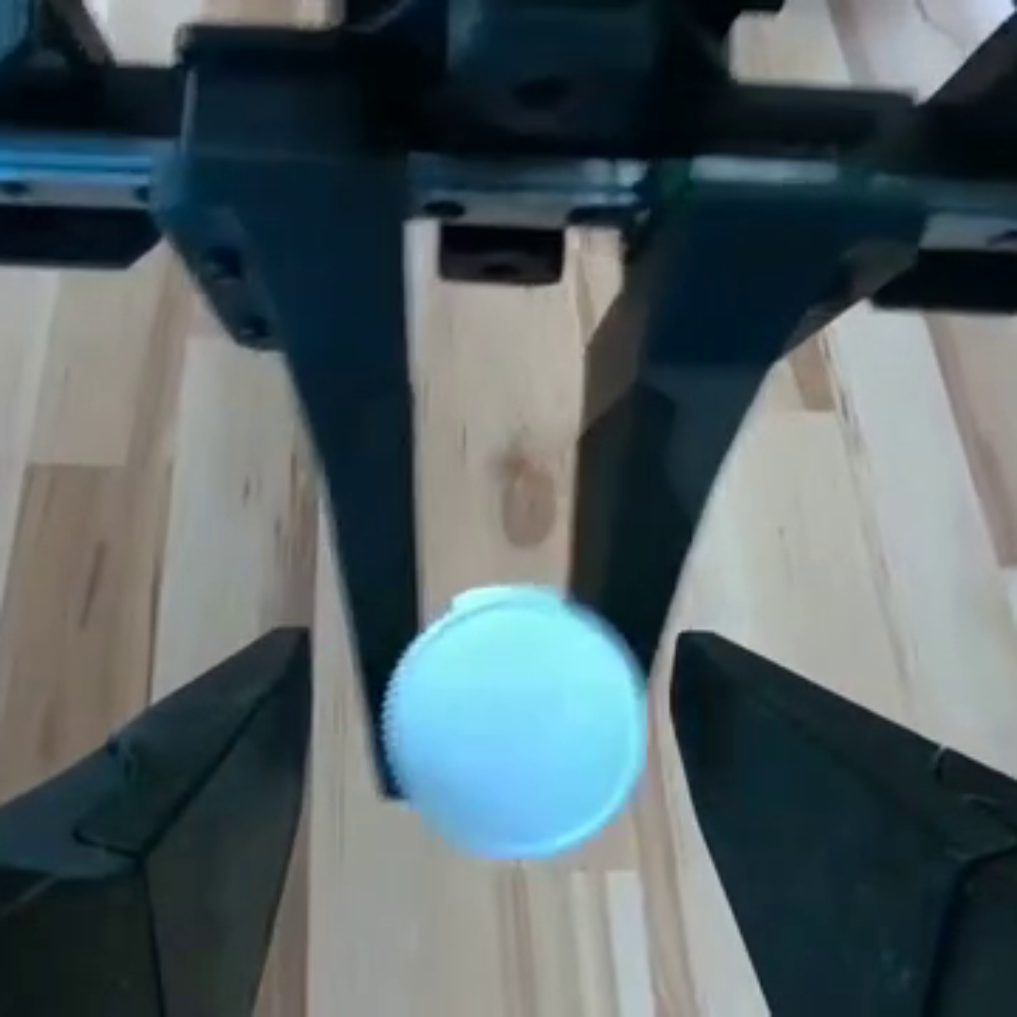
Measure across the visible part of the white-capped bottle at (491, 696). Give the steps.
Physical span: about 3.0 cm
Edges: (426, 631), (612, 817)
Span in pixels = sqrt((612 - 426)^2 + (817 - 631)^2) = 263 px
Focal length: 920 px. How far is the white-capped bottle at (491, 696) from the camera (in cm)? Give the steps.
Distance = focal length * physical span / span in pixels = 920 * 3.0 / 263 = 10.5 cm
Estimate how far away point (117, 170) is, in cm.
12.2
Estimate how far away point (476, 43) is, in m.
0.107
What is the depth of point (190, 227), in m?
0.115
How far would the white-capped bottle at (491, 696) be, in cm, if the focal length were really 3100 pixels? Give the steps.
Distance = focal length * physical span / span in pixels = 3100 * 3.0 / 263 = 35.4 cm
